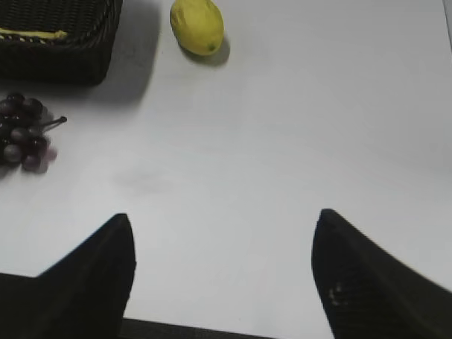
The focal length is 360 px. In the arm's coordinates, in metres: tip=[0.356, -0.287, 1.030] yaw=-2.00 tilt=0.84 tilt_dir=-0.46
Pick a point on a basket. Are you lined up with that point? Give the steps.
Basket: at (53, 59)
Spot straight below the gripper: (212, 296)
Offset right in the picture: about -0.159 m
Offset up in the picture: about 0.216 m
Picture right, in the arm's axes = (cos(yaw), sin(yaw)) = (cos(-2.00), sin(-2.00)) = (-0.416, -0.909)
Picture up, in the arm's axes = (-sin(yaw), cos(yaw)) = (0.909, -0.416)
Move = offset right * picture right + offset up * picture up = -0.159 * (-0.416, -0.909) + 0.216 * (0.909, -0.416) = (0.262, 0.055) m
Target = tip + move = (0.356, -0.287) + (0.262, 0.055) = (0.618, -0.232) m
Length of the move = sqrt(0.262^2 + 0.055^2) = 0.268 m
Lined up (within 0.02 m)? 0.268 >= 0.02, so no
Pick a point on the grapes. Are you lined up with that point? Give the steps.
Grapes: at (19, 138)
Spot straight below the gripper: (212, 296)
Offset right in the picture: about -0.191 m
Offset up in the picture: about 0.147 m
Picture right, in the arm's axes = (cos(yaw), sin(yaw)) = (cos(-2.00), sin(-2.00)) = (-0.416, -0.909)
Picture up, in the arm's axes = (-sin(yaw), cos(yaw)) = (0.909, -0.416)
Move = offset right * picture right + offset up * picture up = -0.191 * (-0.416, -0.909) + 0.147 * (0.909, -0.416) = (0.213, 0.112) m
Target = tip + move = (0.356, -0.287) + (0.213, 0.112) = (0.569, -0.175) m
Length of the move = sqrt(0.213^2 + 0.112^2) = 0.241 m
Lined up (within 0.02 m)? 0.241 >= 0.02, so no
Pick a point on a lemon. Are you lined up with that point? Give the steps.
Lemon: at (196, 26)
Spot straight below the gripper: (212, 296)
Offset right in the picture: about -0.022 m
Offset up in the picture: about 0.288 m
Picture right, in the arm's axes = (cos(yaw), sin(yaw)) = (cos(-2.00), sin(-2.00)) = (-0.416, -0.909)
Picture up, in the arm's axes = (-sin(yaw), cos(yaw)) = (0.909, -0.416)
Move = offset right * picture right + offset up * picture up = -0.022 * (-0.416, -0.909) + 0.288 * (0.909, -0.416) = (0.271, -0.100) m
Target = tip + move = (0.356, -0.287) + (0.271, -0.100) = (0.627, -0.387) m
Length of the move = sqrt(0.271^2 + (-0.100)^2) = 0.289 m
Lined up (within 0.02 m)? 0.289 >= 0.02, so no
